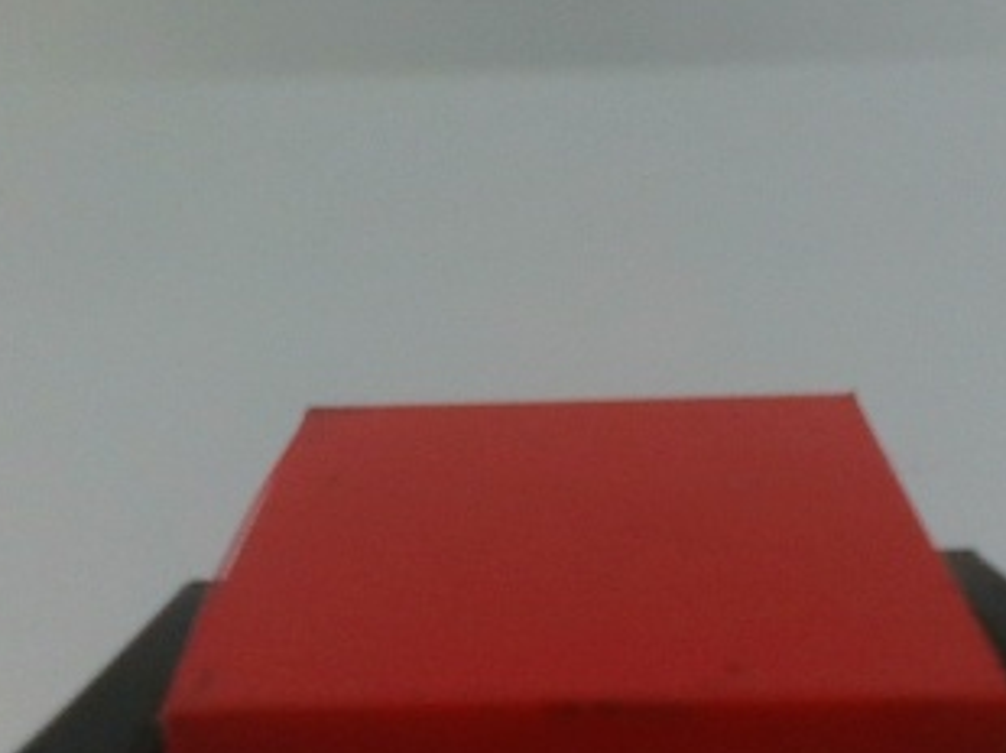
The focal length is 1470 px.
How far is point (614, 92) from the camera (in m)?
0.206
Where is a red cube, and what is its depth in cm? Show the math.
Location: (588, 670)
Edge pixels: (186, 649), (988, 649)
Size in the image = 988 − 186 = 802 px
Real size ≈ 5.4 cm
Distance = focal length × real size ÷ size in the image = 1470 × 5.4 ÷ 802 = 9.9 cm
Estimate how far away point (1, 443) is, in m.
0.219
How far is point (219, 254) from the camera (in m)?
0.212
